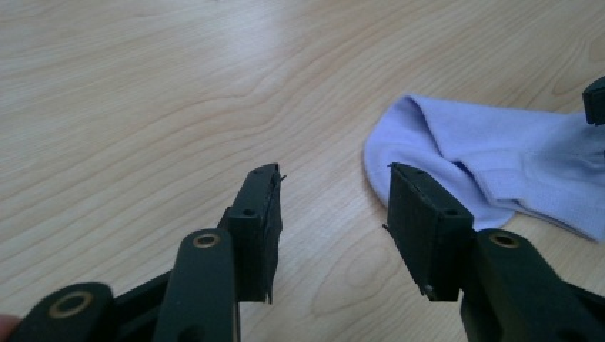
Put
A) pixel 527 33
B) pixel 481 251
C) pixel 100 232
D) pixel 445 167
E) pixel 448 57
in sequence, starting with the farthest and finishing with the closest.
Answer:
pixel 527 33 > pixel 448 57 > pixel 445 167 > pixel 100 232 > pixel 481 251

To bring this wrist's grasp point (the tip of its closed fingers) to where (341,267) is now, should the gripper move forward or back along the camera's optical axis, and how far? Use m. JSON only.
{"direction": "forward", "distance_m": 0.025}

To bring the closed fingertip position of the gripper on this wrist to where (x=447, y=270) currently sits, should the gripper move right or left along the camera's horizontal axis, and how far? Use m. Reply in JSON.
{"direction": "right", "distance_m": 0.025}

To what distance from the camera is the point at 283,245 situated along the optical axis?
14.2 centimetres

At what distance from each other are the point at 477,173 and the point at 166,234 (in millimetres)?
151

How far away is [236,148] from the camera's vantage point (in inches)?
6.59

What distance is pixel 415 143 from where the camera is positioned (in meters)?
0.172

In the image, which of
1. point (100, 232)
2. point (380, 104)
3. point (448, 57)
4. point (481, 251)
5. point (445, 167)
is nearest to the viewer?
point (481, 251)

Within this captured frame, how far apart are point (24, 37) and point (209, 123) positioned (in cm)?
14.3

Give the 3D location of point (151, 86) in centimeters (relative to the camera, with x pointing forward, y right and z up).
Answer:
(18.7, -9.1, 5.2)

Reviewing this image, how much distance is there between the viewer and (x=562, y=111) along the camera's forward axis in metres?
0.198

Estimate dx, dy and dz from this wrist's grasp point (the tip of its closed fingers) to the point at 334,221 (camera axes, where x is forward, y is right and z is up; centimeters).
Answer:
(3.6, 0.6, -1.7)

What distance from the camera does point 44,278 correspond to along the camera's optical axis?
0.128 m

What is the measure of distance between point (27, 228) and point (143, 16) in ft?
0.527

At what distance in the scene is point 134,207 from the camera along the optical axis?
14.7cm

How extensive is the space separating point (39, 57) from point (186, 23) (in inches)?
3.66

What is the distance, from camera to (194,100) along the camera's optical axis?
183mm

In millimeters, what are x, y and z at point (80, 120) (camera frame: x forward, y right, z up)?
(170, -123, 28)

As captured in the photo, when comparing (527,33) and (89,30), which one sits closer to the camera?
(89,30)

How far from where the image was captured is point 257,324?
125 millimetres

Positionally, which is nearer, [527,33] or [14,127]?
[14,127]

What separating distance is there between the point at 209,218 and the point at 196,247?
82 millimetres

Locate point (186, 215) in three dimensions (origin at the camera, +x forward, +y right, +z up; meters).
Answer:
(0.146, -0.055, -0.021)

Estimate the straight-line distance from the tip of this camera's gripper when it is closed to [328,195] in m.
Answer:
0.044

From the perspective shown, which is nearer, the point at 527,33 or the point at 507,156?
the point at 507,156

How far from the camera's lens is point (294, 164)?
165mm
